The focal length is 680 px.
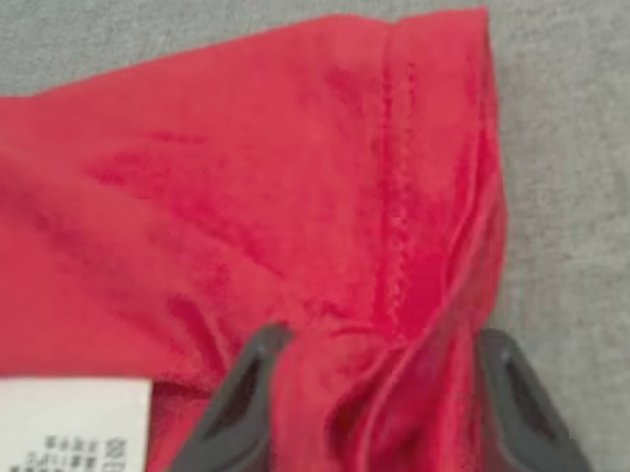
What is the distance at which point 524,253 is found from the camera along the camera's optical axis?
0.102 metres

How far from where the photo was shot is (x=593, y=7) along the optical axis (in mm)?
133

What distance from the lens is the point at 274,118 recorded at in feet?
0.412

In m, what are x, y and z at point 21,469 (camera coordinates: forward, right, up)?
(0.102, -0.043, -0.035)

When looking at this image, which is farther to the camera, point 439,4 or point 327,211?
point 439,4

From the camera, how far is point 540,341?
0.304 feet

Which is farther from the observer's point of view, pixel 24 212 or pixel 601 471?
pixel 24 212

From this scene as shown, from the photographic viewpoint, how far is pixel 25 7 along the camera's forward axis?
19.7cm

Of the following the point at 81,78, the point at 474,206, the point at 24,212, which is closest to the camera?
the point at 474,206

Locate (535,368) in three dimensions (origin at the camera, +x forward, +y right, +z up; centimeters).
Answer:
(9.0, 3.0, -1.8)

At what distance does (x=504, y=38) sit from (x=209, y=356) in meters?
0.084

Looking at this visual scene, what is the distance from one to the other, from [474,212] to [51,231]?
0.073 metres

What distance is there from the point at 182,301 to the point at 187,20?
0.087 m

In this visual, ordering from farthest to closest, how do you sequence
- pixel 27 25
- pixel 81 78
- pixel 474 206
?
pixel 27 25
pixel 81 78
pixel 474 206

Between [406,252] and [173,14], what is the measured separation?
0.099 m

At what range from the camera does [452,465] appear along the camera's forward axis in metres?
0.084

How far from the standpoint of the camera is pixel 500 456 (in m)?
0.078

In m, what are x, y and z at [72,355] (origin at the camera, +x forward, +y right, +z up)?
(0.110, -0.038, -0.019)

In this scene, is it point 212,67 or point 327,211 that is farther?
point 212,67

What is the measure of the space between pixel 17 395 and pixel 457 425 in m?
0.069

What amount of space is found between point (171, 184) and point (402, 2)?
0.216 ft

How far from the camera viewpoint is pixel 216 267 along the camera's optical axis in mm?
111

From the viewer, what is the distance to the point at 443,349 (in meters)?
0.095
